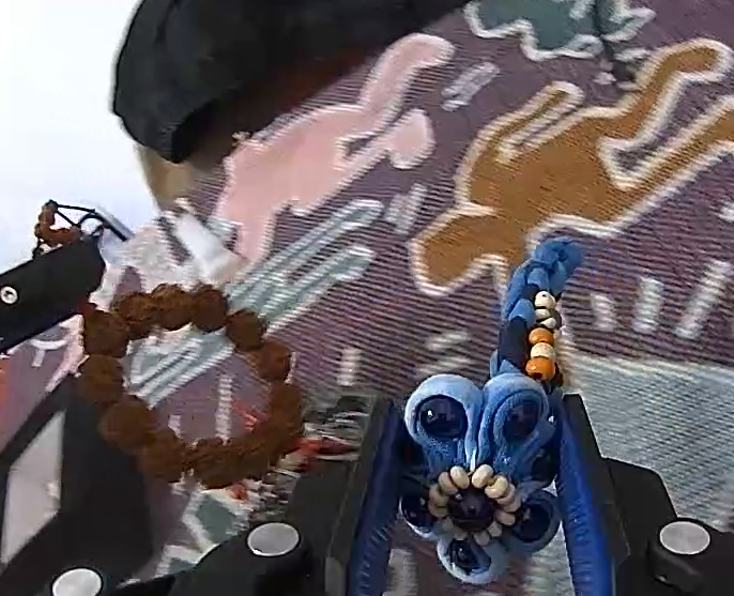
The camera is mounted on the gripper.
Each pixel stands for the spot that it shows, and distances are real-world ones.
dist the spot at pixel (167, 468) to the spot at pixel (491, 294) = 0.152 meters
the spot at pixel (571, 430) distance from lens = 0.104 meters
viewer distance to the spot at pixel (304, 566) = 0.079 meters
